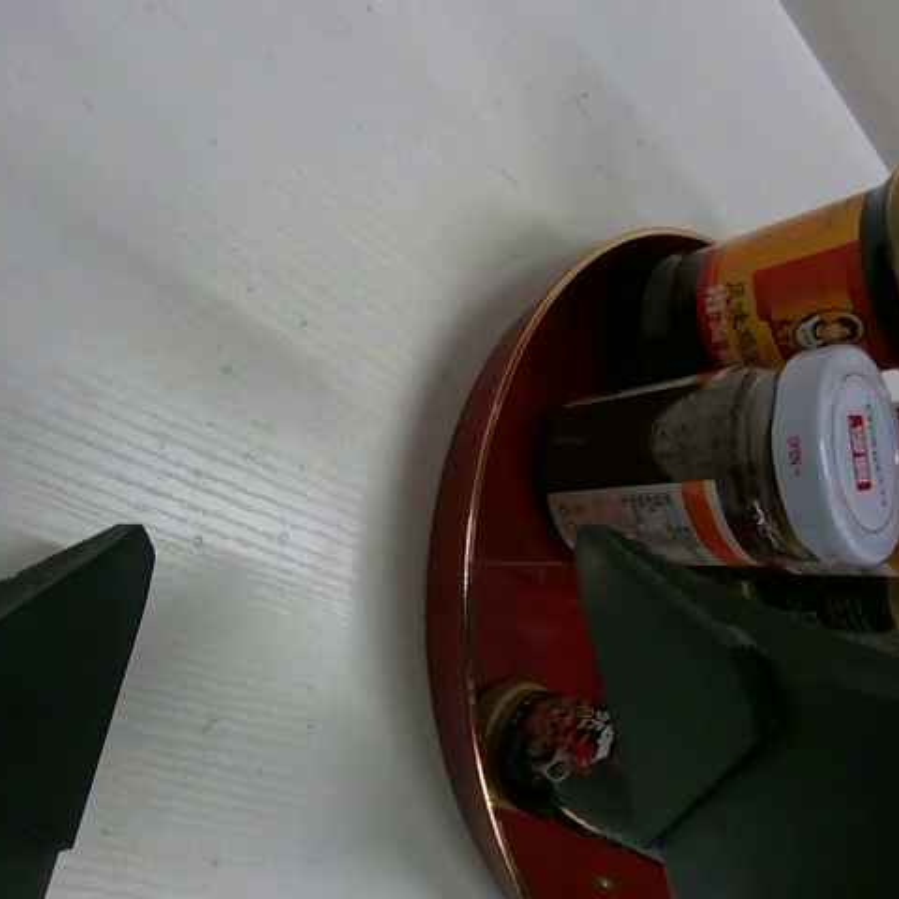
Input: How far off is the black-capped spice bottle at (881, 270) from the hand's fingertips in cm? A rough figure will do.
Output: approx. 18cm
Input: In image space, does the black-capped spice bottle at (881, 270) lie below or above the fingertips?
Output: above
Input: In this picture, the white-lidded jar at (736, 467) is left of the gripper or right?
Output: right
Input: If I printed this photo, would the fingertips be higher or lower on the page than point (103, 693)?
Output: higher
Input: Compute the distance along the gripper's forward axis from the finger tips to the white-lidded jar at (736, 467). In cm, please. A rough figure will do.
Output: approx. 4cm
